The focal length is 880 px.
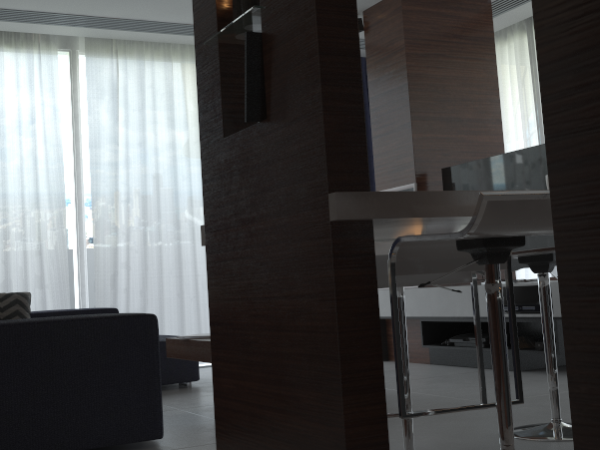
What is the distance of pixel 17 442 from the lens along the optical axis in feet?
10.1

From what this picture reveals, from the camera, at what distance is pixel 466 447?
296cm

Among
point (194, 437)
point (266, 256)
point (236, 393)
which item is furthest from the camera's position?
point (194, 437)

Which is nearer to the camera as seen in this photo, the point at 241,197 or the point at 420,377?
the point at 241,197

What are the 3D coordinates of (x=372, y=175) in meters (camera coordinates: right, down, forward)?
(0.64, -0.44, 7.73)

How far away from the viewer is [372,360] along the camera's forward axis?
6.27 ft

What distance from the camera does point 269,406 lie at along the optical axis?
2183 mm

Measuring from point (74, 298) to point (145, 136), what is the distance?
1.35 m

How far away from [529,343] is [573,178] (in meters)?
3.97

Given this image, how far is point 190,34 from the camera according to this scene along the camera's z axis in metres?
6.75

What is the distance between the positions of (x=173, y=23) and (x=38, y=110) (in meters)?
1.21

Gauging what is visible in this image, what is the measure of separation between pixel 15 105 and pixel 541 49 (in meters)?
5.74

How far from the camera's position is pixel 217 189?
2444 millimetres

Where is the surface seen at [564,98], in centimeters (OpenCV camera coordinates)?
(38, -18, 128)

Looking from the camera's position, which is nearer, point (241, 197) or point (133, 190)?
point (241, 197)

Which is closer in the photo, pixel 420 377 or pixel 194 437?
pixel 194 437

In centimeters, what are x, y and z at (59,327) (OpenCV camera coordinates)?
(-87, 37, 318)

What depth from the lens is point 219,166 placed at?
7.96 feet

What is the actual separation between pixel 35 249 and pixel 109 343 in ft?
11.2

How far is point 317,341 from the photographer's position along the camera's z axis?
1.95m

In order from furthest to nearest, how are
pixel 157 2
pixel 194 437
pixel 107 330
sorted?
pixel 157 2 > pixel 194 437 > pixel 107 330

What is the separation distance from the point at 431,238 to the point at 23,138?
16.5 feet

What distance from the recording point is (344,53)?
1.95 metres
